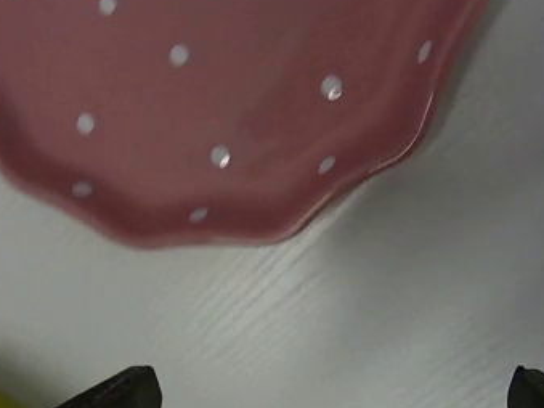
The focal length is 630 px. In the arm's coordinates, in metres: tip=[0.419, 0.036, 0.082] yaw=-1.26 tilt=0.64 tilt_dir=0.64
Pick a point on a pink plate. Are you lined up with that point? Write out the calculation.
Pink plate: at (199, 57)
Going straight down, the gripper lands at: (384, 301)
Error right in the image ≈ -0.060 m
Error up in the image ≈ 0.081 m
Image right, in the arm's axes = (cos(yaw), sin(yaw)) = (cos(-1.26), sin(-1.26)) = (0.306, -0.952)
Image up, in the arm's axes = (-sin(yaw), cos(yaw)) = (0.952, 0.306)
Move = error right * image right + error up * image up = -0.060 * (0.306, -0.952) + 0.081 * (0.952, 0.306) = (0.059, 0.082) m
Target = tip + move = (0.419, 0.036) + (0.059, 0.082) = (0.478, 0.118) m
Length of the move = sqrt(0.059^2 + 0.082^2) = 0.101 m
Lined up (within 0.02 m)? 0.101 >= 0.02, so no
